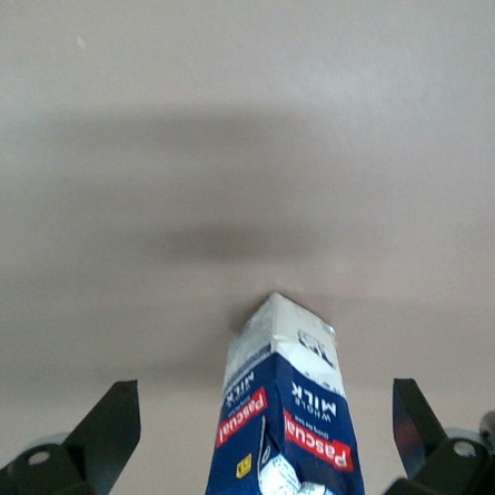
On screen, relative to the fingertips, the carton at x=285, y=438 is lower.
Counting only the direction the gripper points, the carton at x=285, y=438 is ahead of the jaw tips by 2.6 inches.
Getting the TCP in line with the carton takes 0.3 inches right and 2.5 inches down.
